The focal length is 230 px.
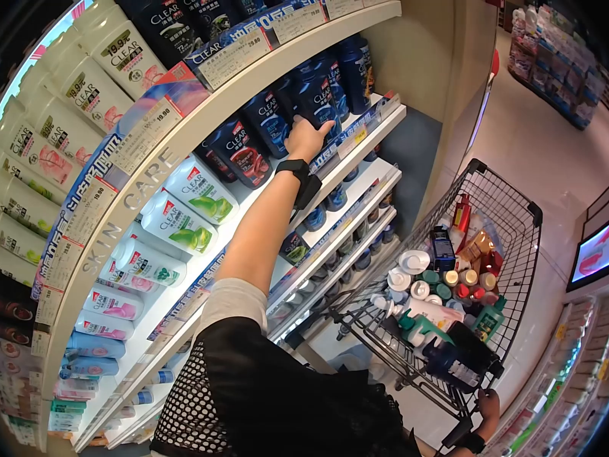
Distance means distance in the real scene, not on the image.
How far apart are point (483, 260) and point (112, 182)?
0.968m

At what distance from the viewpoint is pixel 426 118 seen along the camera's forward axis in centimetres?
55.1

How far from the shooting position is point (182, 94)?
205mm

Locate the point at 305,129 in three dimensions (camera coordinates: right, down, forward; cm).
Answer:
(0.3, -19.0, 42.0)

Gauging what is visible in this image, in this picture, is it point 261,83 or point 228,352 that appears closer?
point 228,352

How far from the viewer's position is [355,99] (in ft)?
1.709

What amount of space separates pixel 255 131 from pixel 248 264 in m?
0.321

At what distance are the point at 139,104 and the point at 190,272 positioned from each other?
0.418 meters

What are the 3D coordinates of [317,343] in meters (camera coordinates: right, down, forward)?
(0.087, 0.735, 1.374)

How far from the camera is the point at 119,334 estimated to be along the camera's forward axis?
44.4 cm

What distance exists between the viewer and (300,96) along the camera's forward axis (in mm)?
396

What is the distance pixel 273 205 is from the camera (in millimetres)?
327

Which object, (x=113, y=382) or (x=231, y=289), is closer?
(x=231, y=289)

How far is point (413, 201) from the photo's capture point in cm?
93.8

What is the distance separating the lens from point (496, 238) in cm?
75.7

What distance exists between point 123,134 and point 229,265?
20.4 centimetres

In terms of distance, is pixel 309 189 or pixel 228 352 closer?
pixel 228 352

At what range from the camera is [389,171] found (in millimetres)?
777

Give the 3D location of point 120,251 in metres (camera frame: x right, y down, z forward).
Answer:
(-0.371, 0.044, 0.363)

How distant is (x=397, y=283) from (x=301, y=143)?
479mm

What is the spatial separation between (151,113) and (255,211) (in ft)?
0.622

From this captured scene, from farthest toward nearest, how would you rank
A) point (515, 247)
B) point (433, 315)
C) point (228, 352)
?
point (515, 247), point (433, 315), point (228, 352)

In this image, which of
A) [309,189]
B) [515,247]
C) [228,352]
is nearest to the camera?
[228,352]
